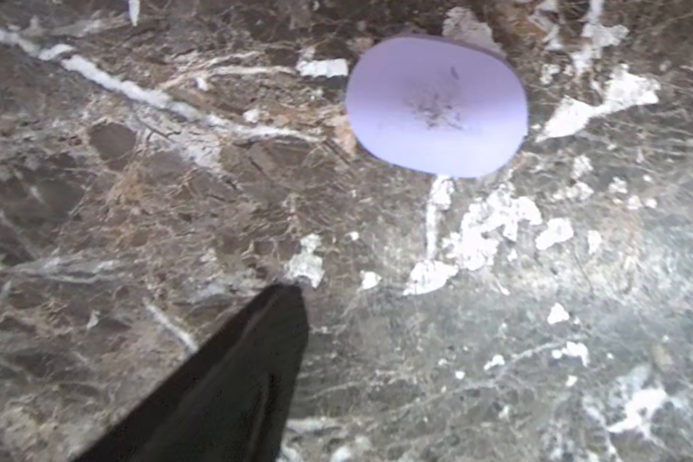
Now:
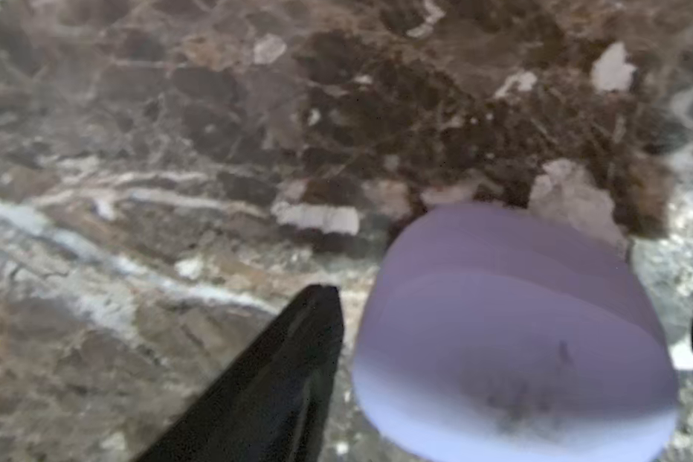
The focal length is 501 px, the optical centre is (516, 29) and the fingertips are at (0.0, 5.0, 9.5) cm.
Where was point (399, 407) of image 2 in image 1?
[374, 123]
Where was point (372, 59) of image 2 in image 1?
out of view
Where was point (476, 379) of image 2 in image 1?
[411, 97]
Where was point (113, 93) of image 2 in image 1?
[205, 10]
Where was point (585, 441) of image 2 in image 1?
[475, 126]
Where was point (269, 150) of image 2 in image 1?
[293, 30]
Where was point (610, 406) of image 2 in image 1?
[484, 101]
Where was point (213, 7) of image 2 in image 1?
out of view
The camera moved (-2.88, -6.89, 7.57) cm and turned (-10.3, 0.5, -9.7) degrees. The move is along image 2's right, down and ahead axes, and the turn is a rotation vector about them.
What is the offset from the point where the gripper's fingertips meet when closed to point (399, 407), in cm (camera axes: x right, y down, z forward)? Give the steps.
Same point in image 1: (374, 123)
Lens distortion: small
Corrected for the turn = (374, 123) rotated by (10.3, -0.5, 9.7) degrees = (365, 7)
Parallax in y = 7 - 407 = -400 px
Pixels from centre = 7 - 29 = -22 px
Depth = (focal length · move down - pixels from centre · move ahead) / parallax = (501 · (-6.89) - (-22) · 7.57) / (-400) = (-3451.89 - (-166.54)) / (-400) = -3285.35 / (-400) = 8.2 cm
Right of the camera ≈ -1.9 cm
Down from the camera ≈ 5.8 cm
From the fingertips = (right, down, depth) - fingertips = (-1.9, 5.8, 8.2) - (0.0, 5.0, 9.5) = (-1.9, 0.8, -1.3) cm
Between the fingers? yes
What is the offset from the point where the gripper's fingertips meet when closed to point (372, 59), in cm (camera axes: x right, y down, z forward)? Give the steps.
Same point in image 1: out of view, so can't triangulate
Estimated depth ≈ 9.8 cm
Right of the camera = (x - centre x) · depth / focal length = (372 - 516) · 9.8 / 501 = -2.8 cm
Down from the camera = (y - centre y) · depth / focal length = (59 - 29) · 9.8 / 501 = 0.6 cm
From the fingertips = (right, down, depth) - fingertips = (-2.8, 0.6, 9.8) - (0.0, 5.0, 9.5) = (-2.8, -4.4, 0.3) cm
Between the fingers? no
